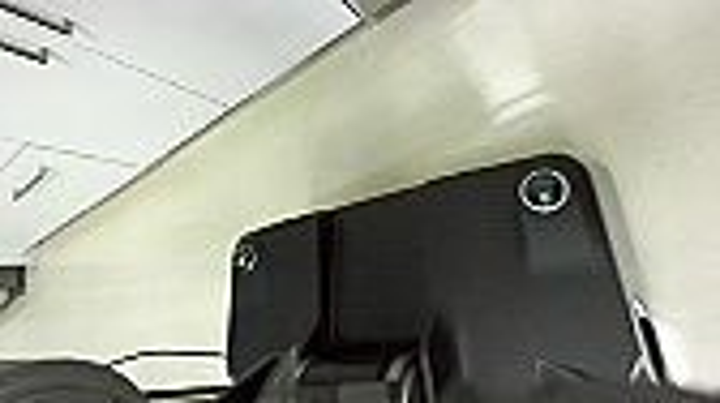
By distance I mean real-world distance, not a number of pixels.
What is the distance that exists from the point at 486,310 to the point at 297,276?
0.33m

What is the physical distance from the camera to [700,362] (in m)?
0.58

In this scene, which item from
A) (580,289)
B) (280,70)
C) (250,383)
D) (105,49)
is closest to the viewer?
(250,383)

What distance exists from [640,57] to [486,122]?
284 millimetres

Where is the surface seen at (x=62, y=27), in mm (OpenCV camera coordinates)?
(-586, -342, 762)

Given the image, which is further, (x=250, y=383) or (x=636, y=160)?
(x=636, y=160)

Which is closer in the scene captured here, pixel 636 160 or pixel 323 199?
pixel 636 160

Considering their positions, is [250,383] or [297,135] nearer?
[250,383]

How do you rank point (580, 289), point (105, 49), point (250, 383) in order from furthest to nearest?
point (105, 49)
point (580, 289)
point (250, 383)

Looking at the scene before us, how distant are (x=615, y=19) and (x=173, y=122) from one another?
1.14 meters

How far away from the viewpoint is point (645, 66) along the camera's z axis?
693 mm

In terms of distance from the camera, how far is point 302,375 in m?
0.52

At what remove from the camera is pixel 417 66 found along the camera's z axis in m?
0.93

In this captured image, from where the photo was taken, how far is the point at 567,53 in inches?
30.04

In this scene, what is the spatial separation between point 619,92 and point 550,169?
368 mm

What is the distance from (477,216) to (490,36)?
1.710ft

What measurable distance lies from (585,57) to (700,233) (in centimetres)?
37.1

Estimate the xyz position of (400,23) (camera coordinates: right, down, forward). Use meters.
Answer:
(0.105, -0.448, 0.975)

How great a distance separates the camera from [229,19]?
2.767 ft

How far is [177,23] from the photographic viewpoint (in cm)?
82.8

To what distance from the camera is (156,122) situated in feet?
3.77

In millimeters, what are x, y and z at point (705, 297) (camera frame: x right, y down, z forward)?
(529, 149, 591)

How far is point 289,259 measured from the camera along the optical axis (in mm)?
703
